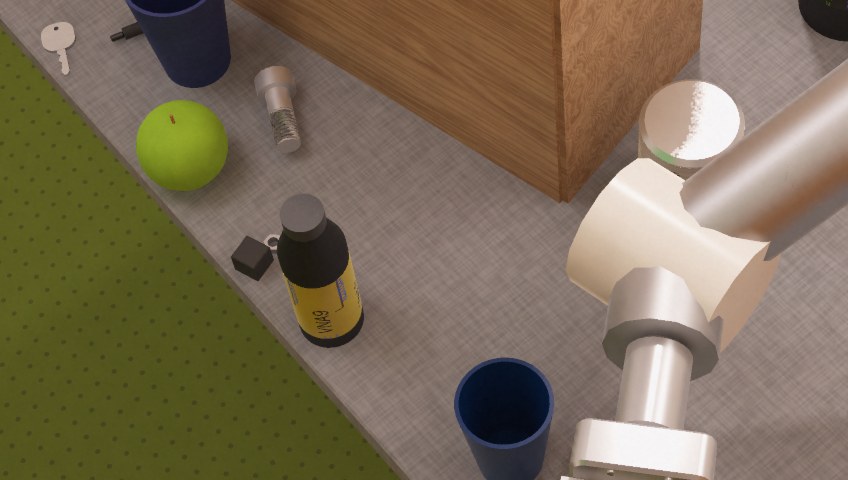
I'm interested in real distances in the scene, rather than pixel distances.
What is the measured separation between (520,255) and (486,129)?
9.8 centimetres

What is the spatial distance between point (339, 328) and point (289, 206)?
13.2 cm

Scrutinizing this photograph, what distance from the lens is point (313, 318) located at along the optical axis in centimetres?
135.4

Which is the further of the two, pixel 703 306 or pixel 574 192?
pixel 574 192

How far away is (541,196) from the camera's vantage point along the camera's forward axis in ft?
4.728

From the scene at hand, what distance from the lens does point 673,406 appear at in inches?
45.07

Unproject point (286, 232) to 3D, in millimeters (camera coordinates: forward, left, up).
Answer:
(1275, 92, 5)

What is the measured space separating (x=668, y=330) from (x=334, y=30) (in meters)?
0.433

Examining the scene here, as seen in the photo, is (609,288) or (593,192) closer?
(609,288)

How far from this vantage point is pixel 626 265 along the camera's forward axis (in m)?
1.193

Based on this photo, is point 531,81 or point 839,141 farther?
point 531,81

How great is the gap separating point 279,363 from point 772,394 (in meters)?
1.177

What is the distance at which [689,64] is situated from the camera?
58.62 inches

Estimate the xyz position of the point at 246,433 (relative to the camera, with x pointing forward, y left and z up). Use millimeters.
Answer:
(2393, 223, -244)

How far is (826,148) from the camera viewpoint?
116.0cm

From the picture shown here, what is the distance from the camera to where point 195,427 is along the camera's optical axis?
2.404 m

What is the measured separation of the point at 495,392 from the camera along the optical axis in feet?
4.273
